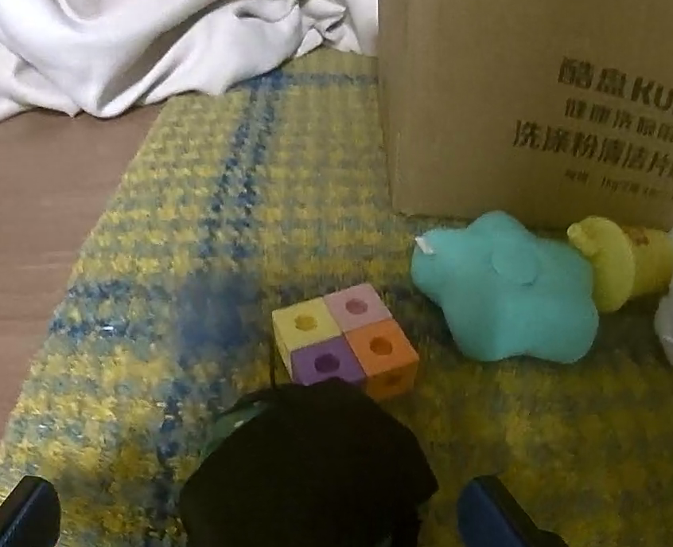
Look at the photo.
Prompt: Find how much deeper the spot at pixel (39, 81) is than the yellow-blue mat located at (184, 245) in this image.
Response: Approximately 11.0 centimetres.

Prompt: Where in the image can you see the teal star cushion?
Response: (503, 297)

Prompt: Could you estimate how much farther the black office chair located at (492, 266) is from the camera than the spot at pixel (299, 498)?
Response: I can't spot any black office chair.

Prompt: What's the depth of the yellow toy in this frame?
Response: Approximately 18.5 centimetres.

